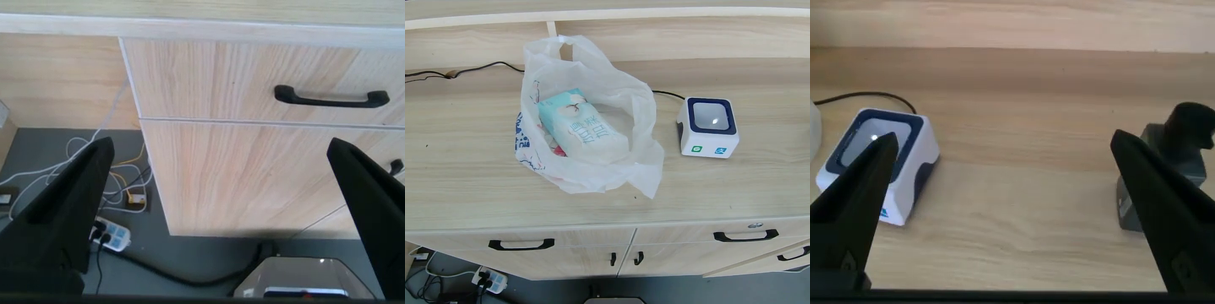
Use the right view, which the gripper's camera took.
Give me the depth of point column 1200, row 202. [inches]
3.4 inches.
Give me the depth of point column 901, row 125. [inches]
10.7 inches.
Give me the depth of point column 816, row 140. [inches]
13.1 inches.
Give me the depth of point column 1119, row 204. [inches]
11.5 inches.
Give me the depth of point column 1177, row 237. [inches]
3.3 inches.
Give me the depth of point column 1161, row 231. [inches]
3.6 inches.
